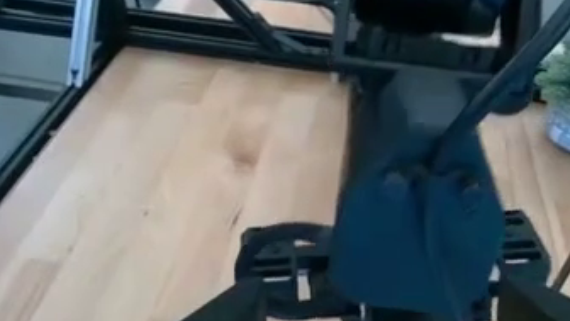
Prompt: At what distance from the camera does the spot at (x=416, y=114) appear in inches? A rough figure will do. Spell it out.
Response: seven inches

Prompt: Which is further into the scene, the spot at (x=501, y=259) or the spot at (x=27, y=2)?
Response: the spot at (x=27, y=2)

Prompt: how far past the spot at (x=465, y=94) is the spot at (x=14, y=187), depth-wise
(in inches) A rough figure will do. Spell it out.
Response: fifteen inches

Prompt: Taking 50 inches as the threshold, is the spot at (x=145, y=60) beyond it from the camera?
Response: nope

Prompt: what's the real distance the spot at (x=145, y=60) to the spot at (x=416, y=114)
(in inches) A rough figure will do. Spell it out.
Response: twenty-six inches

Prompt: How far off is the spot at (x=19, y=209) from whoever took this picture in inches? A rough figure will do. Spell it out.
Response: twenty-two inches

